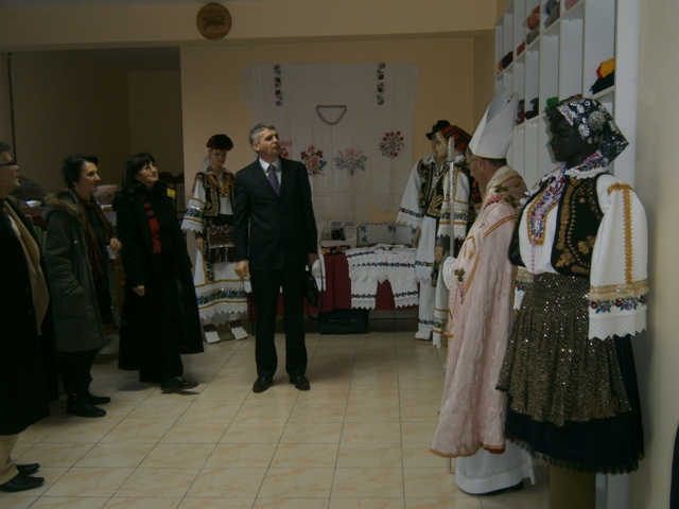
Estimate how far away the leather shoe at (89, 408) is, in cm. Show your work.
Opposite edges: (66, 405), (105, 410)
Real size across the view ≈ 24.6 cm
Size in the image = √((105 − 66)² + (410 − 405)²) = 39 px
Focal length ≈ 710 px
Depth = focal length × real size / size in the image = 710 × 24.6 / 39 = 447.8 cm
